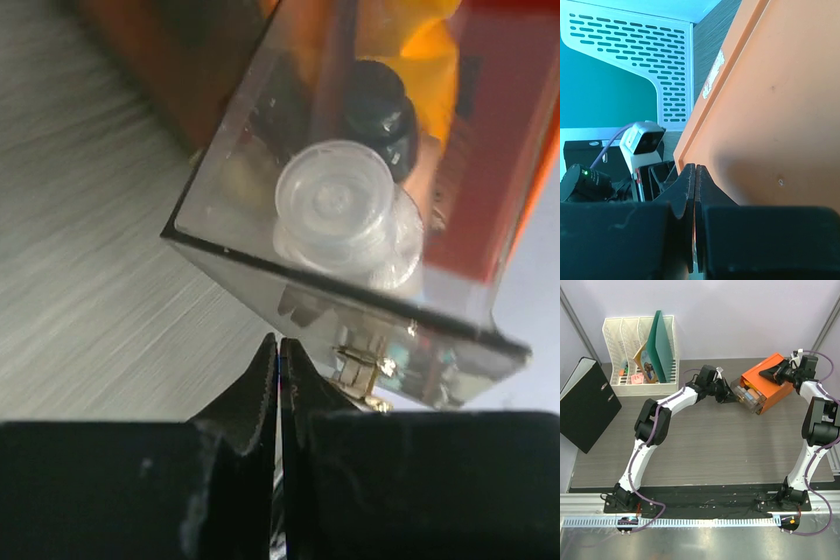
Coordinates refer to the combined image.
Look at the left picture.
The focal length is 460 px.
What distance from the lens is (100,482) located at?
0.032 metres

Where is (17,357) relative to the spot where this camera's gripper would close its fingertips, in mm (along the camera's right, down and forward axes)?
(-97, 9, 20)

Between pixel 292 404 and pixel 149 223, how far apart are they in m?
0.145

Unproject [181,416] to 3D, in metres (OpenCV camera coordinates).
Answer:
(-0.061, 0.085, 0.286)

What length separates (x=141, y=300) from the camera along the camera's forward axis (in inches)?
8.70

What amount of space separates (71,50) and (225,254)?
0.335 feet

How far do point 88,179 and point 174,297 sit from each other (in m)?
0.085

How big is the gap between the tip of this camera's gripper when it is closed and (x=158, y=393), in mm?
135

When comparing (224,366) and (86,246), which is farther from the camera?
(224,366)

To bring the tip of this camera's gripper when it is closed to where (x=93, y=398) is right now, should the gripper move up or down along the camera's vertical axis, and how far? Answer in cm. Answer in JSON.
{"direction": "down", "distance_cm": 3.5}

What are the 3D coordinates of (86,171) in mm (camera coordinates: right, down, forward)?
(-72, -41, 172)

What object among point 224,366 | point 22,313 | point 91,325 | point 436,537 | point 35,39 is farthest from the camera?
point 224,366

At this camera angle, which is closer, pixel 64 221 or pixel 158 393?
pixel 64 221

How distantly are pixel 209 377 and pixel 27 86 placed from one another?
0.672 ft

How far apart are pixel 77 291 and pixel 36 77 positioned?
3.10 inches

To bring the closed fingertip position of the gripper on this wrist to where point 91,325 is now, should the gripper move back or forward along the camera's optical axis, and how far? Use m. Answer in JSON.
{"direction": "forward", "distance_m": 0.047}

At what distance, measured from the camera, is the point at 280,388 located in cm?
10.1

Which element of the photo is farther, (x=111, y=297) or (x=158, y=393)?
(x=158, y=393)

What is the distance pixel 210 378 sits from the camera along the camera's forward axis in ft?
1.001

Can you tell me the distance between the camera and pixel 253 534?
63mm

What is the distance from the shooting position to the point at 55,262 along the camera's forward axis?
0.563 ft

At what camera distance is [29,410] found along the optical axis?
18.1 centimetres

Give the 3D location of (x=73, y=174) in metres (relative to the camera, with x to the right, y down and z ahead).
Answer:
(-0.075, -0.038, 0.167)

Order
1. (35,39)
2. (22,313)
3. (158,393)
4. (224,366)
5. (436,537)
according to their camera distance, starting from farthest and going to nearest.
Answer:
(224,366), (158,393), (22,313), (35,39), (436,537)

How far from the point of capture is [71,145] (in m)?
0.163

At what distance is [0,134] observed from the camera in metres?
0.141

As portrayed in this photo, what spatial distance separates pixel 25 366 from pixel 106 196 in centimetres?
7.2
